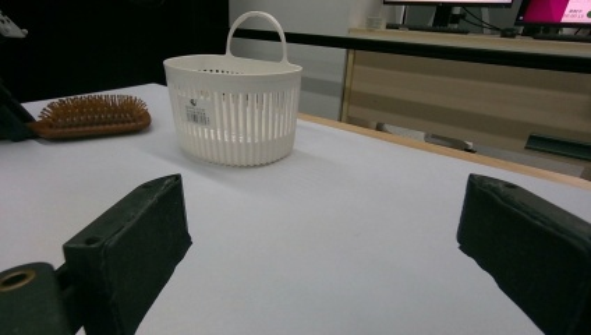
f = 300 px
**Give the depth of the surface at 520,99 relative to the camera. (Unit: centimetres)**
116.5 cm

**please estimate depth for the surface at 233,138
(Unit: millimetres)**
316 mm

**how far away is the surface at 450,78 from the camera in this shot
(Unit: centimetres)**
126.1 cm

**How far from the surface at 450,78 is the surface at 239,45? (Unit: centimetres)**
114.7 cm

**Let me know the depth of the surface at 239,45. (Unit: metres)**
1.758 m

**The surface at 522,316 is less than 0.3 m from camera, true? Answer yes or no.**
yes

